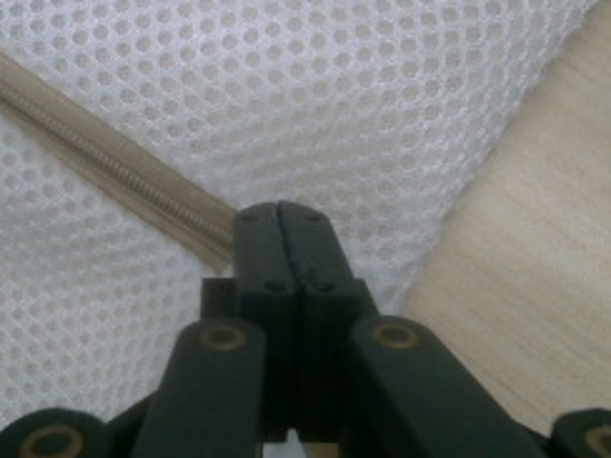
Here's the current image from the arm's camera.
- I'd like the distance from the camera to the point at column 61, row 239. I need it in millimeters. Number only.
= 97
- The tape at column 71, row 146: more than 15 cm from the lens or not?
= No
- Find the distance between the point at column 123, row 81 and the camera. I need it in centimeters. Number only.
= 11.4
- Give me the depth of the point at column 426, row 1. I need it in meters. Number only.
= 0.116
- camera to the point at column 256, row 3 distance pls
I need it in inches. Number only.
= 4.6
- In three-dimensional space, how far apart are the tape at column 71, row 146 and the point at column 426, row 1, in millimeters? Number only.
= 78
